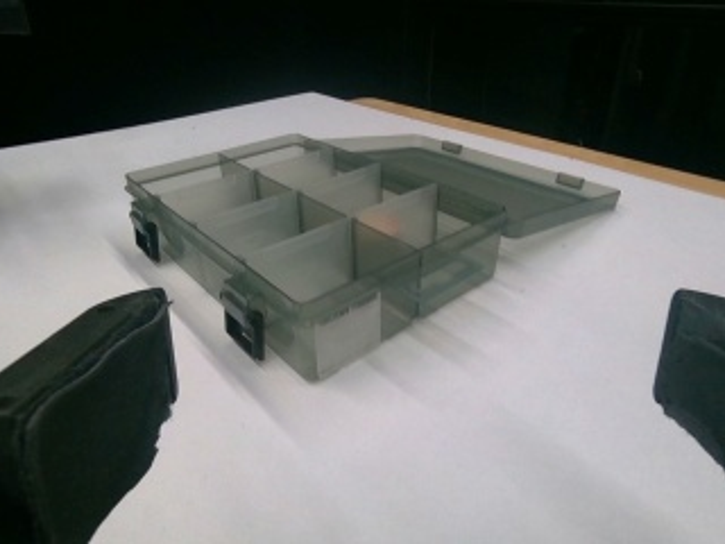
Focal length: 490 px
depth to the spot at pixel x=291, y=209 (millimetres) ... 279
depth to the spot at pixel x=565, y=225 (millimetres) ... 329
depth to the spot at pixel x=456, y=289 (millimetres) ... 251
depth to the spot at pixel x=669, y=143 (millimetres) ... 1374
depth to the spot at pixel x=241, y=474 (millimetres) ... 172
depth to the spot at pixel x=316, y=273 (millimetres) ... 245
